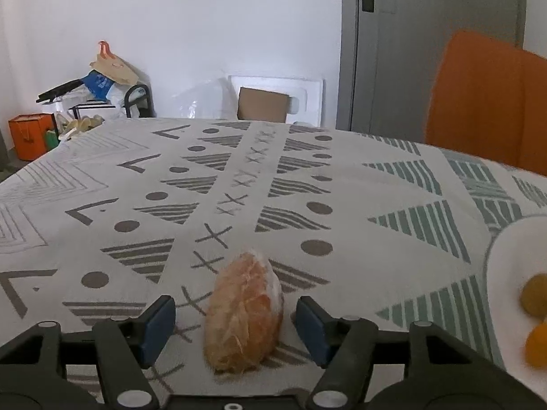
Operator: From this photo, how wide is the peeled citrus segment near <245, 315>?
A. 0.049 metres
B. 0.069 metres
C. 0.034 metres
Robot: C
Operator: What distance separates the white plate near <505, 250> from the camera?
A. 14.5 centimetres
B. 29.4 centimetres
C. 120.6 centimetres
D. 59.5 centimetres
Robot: A
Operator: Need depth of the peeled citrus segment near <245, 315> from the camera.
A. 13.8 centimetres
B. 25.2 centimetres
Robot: A
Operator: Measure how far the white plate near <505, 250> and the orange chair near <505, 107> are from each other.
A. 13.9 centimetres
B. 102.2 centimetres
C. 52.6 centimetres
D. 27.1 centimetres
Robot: C
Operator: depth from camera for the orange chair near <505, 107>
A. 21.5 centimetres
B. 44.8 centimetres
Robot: B
